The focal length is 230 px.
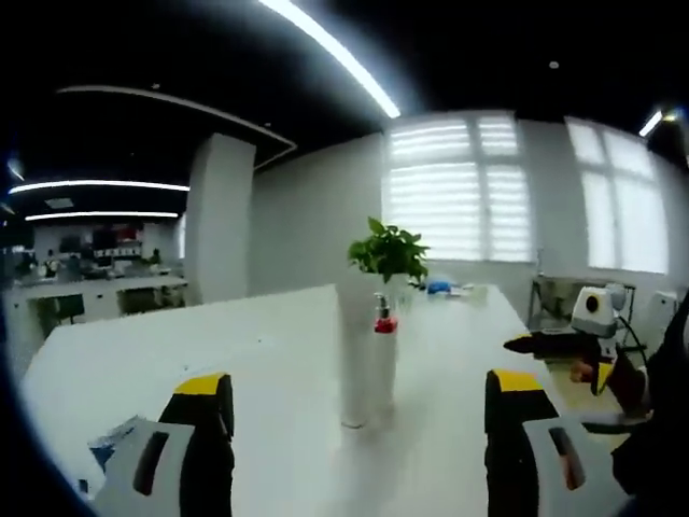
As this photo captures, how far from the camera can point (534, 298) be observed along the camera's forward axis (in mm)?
1682

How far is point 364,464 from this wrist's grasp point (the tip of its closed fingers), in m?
0.148

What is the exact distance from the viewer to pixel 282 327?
0.617 meters

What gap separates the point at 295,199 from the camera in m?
3.115

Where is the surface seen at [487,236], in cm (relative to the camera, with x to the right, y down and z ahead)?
(134.2, -36.9, 202.4)

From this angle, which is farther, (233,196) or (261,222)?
(261,222)

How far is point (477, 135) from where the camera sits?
193.4 cm

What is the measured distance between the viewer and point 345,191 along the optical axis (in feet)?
8.896

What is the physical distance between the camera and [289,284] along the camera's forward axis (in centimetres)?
322.8

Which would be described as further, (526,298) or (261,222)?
(261,222)

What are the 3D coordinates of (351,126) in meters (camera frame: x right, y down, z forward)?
(-0.050, -1.968, 2.622)

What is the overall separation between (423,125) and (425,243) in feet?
4.762

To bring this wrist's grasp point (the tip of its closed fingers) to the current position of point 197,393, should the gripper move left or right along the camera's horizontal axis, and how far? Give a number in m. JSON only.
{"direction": "left", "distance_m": 0.062}

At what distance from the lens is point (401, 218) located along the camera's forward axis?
96.68 inches

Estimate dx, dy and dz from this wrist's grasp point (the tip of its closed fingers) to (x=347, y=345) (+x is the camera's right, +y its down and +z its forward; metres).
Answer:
(-0.004, 0.010, 0.060)

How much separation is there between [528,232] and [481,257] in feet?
1.946

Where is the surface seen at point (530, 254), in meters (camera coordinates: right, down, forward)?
(1.759, -0.181, 1.794)

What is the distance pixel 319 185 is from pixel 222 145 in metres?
1.443

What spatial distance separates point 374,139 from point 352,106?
523mm

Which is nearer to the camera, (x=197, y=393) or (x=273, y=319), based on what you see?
(x=197, y=393)

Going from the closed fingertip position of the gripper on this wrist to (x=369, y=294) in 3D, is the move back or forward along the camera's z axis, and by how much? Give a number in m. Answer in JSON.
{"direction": "forward", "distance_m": 0.084}

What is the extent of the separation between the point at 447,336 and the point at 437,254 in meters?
1.883

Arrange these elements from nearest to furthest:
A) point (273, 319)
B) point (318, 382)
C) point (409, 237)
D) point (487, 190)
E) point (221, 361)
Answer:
point (318, 382), point (221, 361), point (273, 319), point (409, 237), point (487, 190)

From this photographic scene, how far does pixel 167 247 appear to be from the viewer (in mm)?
3731

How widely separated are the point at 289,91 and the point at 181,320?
254.3 cm

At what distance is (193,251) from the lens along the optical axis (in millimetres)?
2198

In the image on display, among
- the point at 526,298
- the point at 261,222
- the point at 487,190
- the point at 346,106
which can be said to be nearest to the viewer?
the point at 526,298
